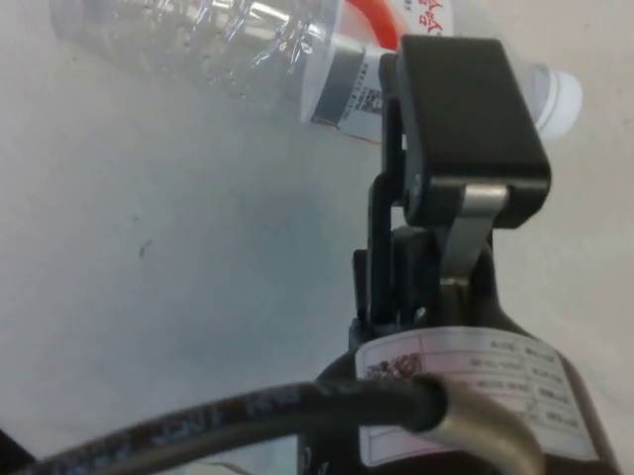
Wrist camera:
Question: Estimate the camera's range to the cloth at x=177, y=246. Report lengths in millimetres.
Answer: 390 mm

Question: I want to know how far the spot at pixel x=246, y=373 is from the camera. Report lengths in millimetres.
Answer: 486 mm

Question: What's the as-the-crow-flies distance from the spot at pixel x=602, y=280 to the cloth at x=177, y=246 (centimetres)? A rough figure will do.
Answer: 29 cm

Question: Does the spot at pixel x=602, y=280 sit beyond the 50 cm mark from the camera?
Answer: no

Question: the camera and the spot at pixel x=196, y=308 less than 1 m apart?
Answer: yes

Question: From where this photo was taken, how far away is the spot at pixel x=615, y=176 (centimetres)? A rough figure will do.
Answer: 35 cm

